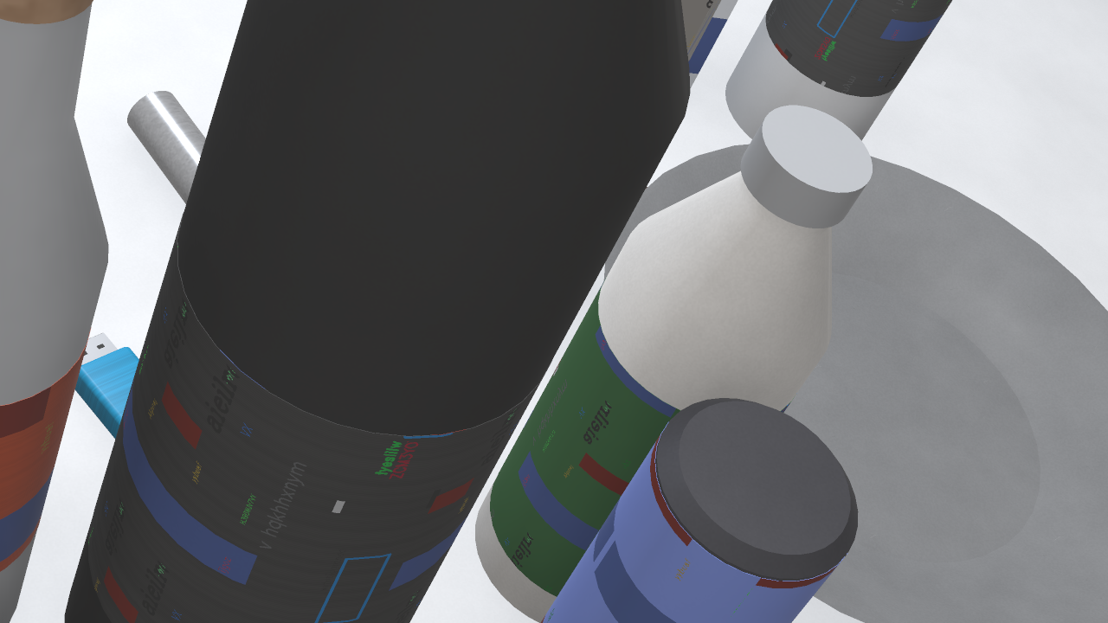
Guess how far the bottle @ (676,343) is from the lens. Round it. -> The distance from the camera to the bottle @ (676,343) is 48 centimeters.
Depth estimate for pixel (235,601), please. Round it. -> The distance between the camera and pixel (235,601) comes out to 44 centimeters.
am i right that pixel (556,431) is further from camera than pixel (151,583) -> yes
